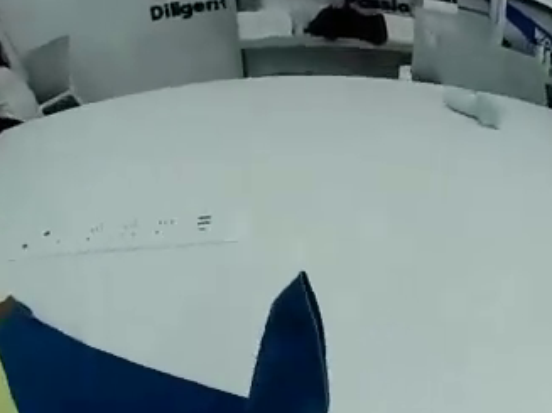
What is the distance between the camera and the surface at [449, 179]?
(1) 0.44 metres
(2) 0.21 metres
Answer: (1) 0.44 metres
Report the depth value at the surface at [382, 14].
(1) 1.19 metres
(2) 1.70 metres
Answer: (2) 1.70 metres
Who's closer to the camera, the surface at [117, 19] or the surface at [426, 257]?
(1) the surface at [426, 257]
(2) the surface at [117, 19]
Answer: (1) the surface at [426, 257]
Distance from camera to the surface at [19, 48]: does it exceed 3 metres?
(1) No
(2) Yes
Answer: (1) No
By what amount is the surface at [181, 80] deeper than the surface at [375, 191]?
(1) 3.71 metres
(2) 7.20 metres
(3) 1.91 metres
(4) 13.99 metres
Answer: (3) 1.91 metres
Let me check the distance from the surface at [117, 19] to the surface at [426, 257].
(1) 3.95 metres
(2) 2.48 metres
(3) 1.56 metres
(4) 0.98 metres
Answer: (2) 2.48 metres
